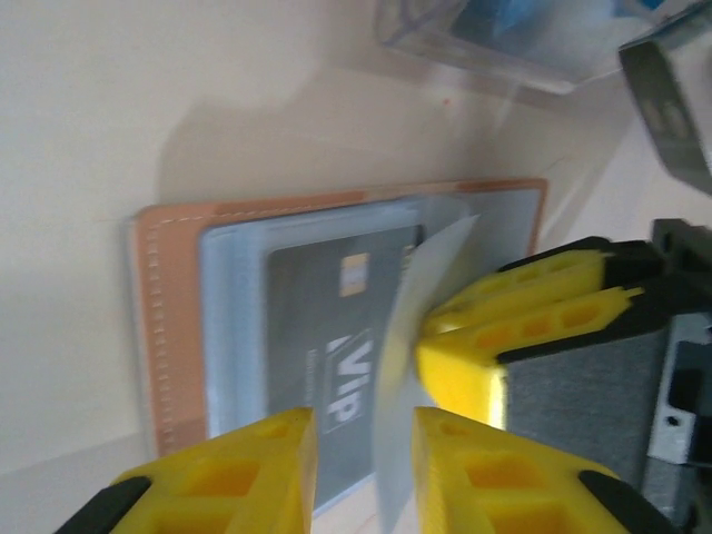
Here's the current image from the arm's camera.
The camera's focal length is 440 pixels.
closer to camera: the surface at (76, 347) or the surface at (419, 234)? Reply in plain English.
I'd say the surface at (76, 347).
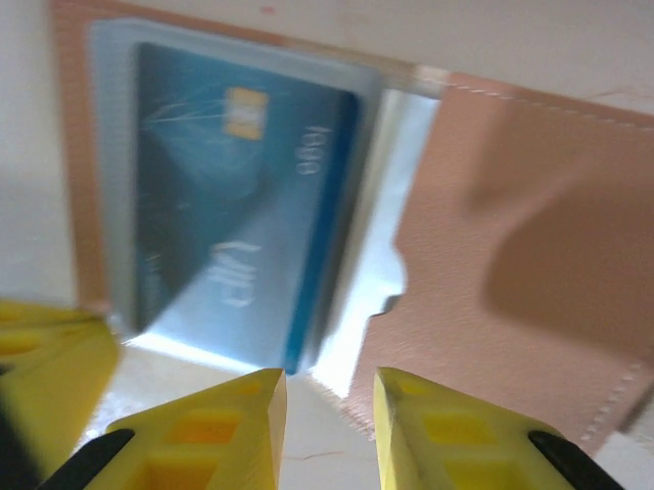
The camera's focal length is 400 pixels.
closer to camera: the surface at (46, 256) or the surface at (358, 456)? Reply in plain English.
I'd say the surface at (46, 256).
